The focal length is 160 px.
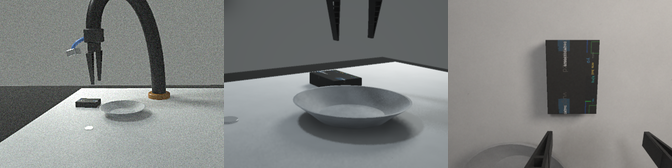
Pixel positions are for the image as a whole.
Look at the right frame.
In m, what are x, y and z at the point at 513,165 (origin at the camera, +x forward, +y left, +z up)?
(0.226, 0.066, -0.115)

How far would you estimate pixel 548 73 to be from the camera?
176mm

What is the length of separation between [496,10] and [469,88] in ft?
0.33

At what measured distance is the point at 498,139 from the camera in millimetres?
221

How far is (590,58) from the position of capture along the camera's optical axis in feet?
0.56

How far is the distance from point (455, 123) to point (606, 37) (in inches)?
8.86

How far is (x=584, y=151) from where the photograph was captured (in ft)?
0.73

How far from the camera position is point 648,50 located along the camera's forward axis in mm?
188

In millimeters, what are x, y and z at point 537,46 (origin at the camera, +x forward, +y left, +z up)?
(190, 26, 44)

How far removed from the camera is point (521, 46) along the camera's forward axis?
0.19m

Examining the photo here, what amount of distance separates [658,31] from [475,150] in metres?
0.28

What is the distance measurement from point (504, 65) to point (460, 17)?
0.07 m

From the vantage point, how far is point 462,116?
21.4 centimetres

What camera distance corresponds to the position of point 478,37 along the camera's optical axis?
19.0 cm
